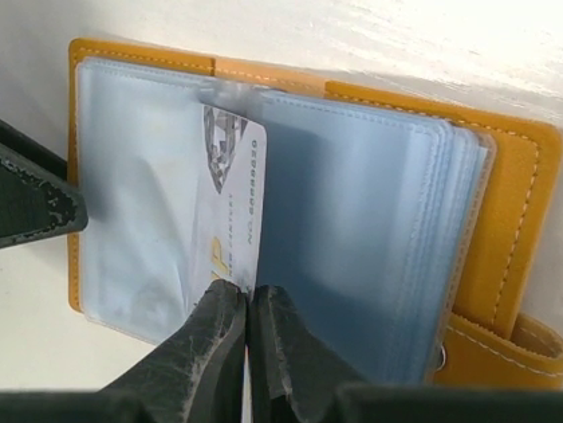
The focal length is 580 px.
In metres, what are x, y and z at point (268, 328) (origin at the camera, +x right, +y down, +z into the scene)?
(-0.003, 0.023, 0.111)

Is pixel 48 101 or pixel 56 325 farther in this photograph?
pixel 56 325

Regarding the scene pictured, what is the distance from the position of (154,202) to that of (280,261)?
0.054 metres

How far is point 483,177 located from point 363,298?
42 mm

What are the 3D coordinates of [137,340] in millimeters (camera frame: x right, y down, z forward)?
(-57, 51, 224)

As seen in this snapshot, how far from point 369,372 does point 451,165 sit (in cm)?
5.7

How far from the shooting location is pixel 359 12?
152 mm

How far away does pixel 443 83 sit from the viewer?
0.473ft

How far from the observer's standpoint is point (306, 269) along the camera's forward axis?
0.515 feet

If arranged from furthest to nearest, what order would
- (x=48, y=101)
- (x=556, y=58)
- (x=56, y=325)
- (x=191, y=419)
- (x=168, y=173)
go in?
(x=56, y=325), (x=48, y=101), (x=168, y=173), (x=556, y=58), (x=191, y=419)

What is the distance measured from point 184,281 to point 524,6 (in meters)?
0.124

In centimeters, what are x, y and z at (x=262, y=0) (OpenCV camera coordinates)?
(-0.6, -6.0, 16.6)

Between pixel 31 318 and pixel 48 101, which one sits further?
pixel 31 318

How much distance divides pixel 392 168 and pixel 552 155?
0.115ft

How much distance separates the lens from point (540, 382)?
13.7 centimetres

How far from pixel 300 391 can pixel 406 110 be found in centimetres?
8.7

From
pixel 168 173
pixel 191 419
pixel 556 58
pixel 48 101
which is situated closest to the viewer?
pixel 191 419

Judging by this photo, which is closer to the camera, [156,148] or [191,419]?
[191,419]

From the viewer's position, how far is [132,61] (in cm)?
19.4

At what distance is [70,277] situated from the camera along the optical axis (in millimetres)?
230

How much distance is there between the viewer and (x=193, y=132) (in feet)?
0.581

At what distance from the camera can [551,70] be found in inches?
5.16

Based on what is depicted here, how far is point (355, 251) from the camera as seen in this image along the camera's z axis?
14.9cm
